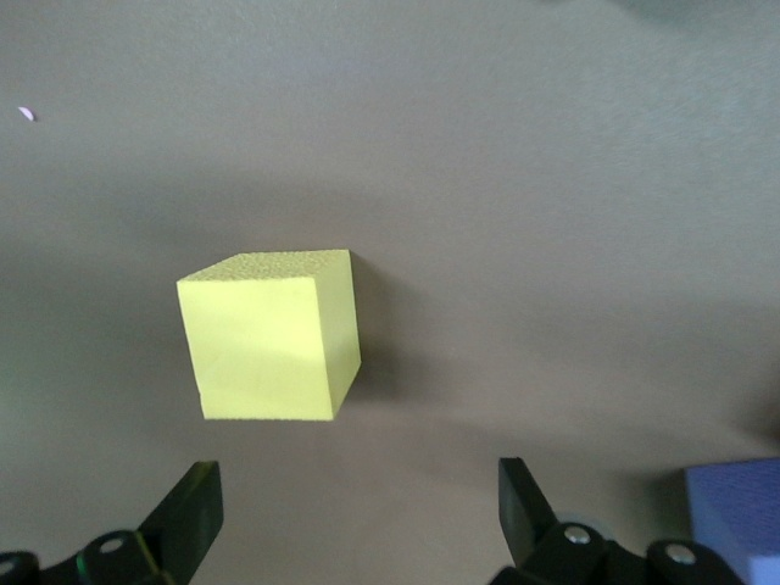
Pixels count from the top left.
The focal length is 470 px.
Horizontal and vertical move so the jaws point at the purple block located at (733, 496)? 173 millimetres right, then 43 millimetres down.
What 3D move, in the hand's own frame, puts the fingertips on the yellow block located at (269, 317)? 37 millimetres left, then 48 millimetres up, then 27 millimetres forward.
From the fingertips, how far forward (along the gripper axis) is the purple block located at (733, 496)? About 52 millimetres.
